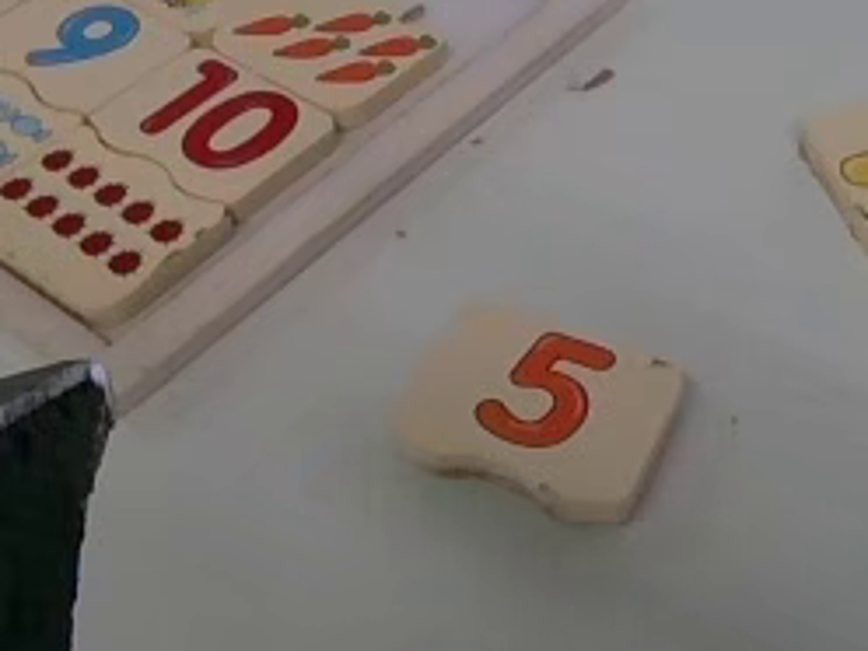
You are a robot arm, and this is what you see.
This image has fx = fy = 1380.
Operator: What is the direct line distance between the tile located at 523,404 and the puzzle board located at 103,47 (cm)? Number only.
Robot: 11.2
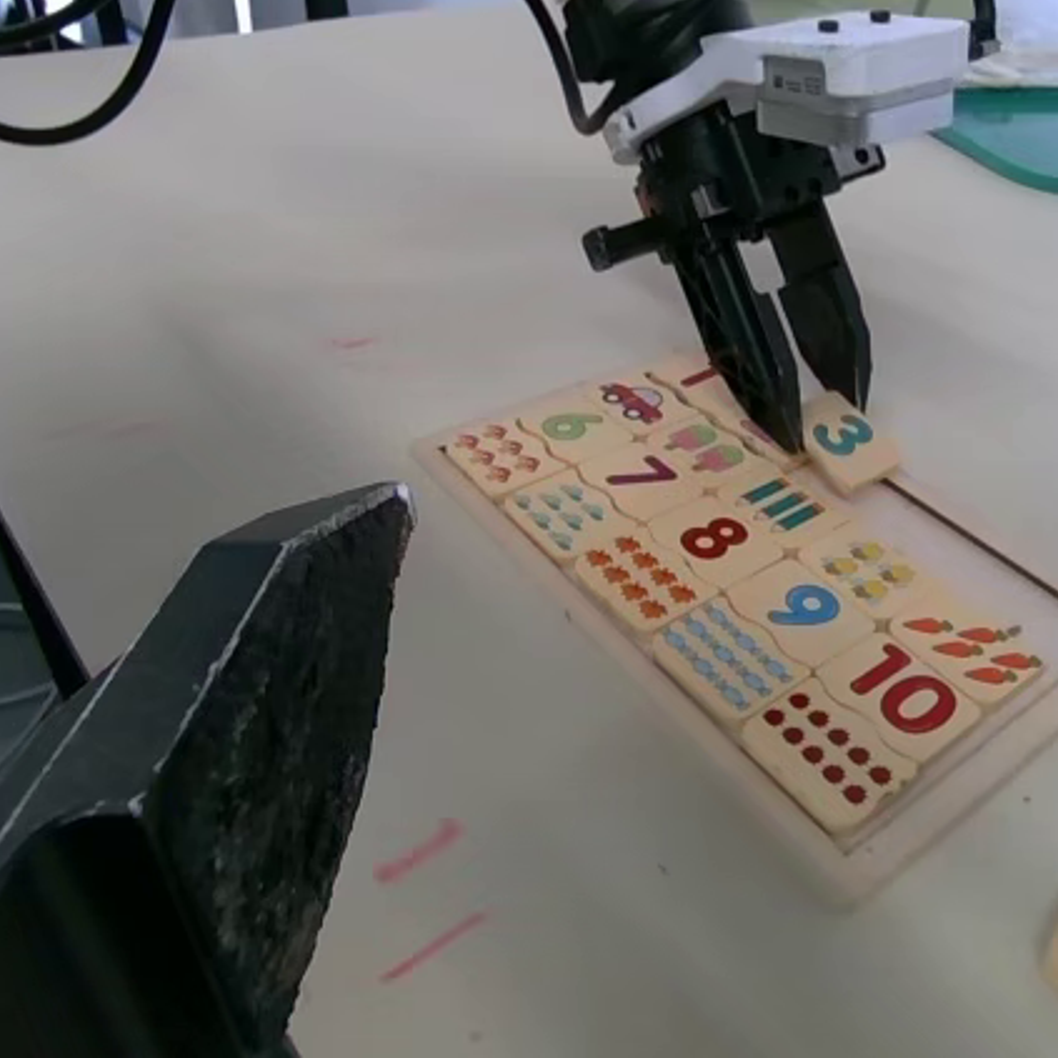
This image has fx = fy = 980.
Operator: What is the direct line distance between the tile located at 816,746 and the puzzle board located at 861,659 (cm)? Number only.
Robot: 3.3
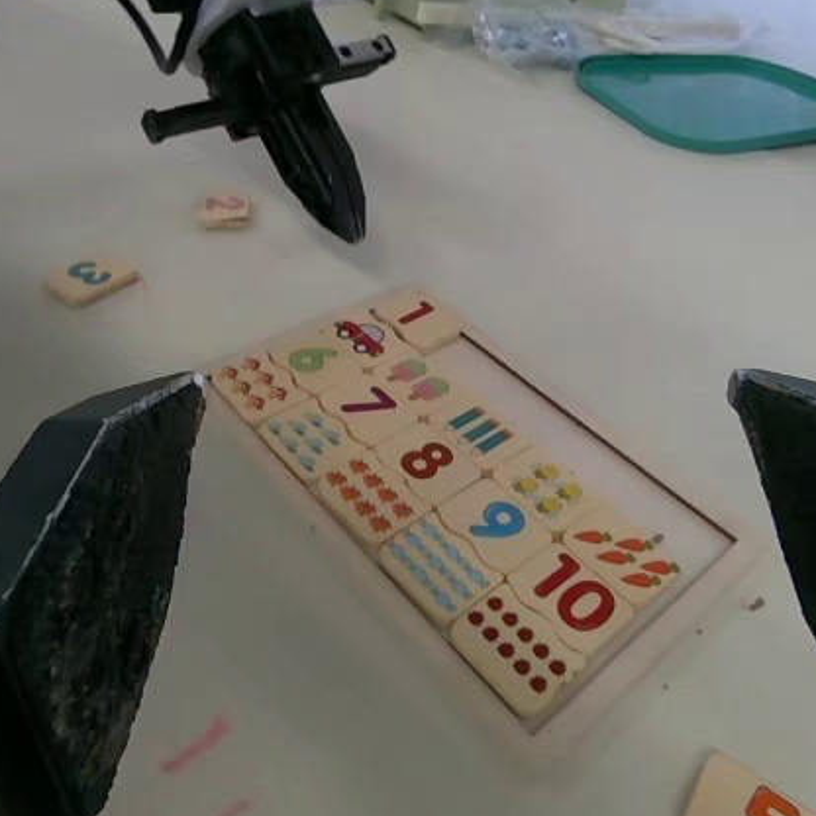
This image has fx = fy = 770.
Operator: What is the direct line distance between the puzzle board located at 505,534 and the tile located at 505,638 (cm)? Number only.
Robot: 4.0
